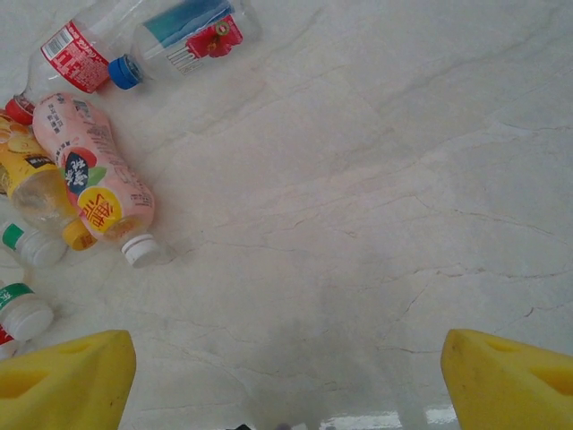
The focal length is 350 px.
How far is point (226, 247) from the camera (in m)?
0.351
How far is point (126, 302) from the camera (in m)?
0.370
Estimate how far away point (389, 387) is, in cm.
29.7
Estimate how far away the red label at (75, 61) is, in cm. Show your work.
True size ≈ 4.4 cm
Endpoints: (61, 75), (92, 47)
Size in the image = √((92 - 61)² + (75 - 47)²) = 42 px
Depth = focal length × true size / size in the image = 350 × 4.4 / 42 = 36.7 cm
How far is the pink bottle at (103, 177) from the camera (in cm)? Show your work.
True size ≈ 6.0 cm
Endpoints: (69, 198), (126, 164)
Size in the image = √((126 - 69)² + (198 - 164)²) = 66 px
Depth = focal length × true size / size in the image = 350 × 6.0 / 66 = 31.8 cm
